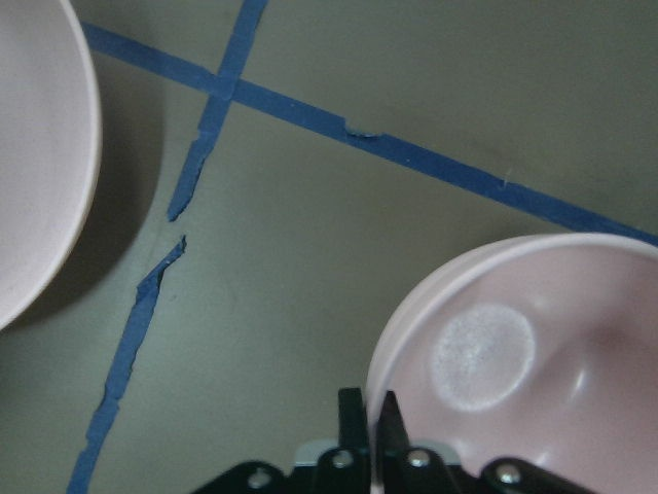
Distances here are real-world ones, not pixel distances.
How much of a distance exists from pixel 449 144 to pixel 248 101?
8.7 cm

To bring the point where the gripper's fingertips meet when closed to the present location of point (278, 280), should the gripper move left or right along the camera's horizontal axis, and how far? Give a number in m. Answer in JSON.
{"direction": "left", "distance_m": 0.035}

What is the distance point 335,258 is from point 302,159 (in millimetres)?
44

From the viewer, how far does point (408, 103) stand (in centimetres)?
19.9

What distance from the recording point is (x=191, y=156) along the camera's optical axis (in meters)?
0.205

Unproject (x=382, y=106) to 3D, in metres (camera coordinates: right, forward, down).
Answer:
(0.022, 0.199, -0.059)

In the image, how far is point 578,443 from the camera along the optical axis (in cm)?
18.2

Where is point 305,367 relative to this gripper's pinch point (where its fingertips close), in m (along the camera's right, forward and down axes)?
(-0.023, 0.045, -0.006)

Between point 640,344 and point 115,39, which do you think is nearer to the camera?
point 640,344

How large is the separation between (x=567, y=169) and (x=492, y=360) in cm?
8.4

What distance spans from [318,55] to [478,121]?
0.072 metres

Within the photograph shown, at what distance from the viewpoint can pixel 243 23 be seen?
0.661ft

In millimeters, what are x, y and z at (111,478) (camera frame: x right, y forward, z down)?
(-98, 214, 103)

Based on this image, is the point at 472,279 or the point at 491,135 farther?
the point at 491,135

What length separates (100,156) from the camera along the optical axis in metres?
0.187

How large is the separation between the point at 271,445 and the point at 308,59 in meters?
0.166

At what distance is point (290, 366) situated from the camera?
20.6 centimetres

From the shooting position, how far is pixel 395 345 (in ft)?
0.553

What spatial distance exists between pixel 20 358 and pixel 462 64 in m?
0.231

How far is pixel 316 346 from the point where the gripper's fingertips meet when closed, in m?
0.051

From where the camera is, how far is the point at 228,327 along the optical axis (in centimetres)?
20.7

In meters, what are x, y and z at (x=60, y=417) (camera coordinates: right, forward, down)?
(-0.122, 0.214, 0.076)

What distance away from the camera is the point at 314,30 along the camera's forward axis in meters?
0.200

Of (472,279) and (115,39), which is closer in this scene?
(472,279)

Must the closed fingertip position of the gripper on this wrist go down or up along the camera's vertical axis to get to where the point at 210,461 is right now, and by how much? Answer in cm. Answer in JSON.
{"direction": "down", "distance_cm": 3.6}
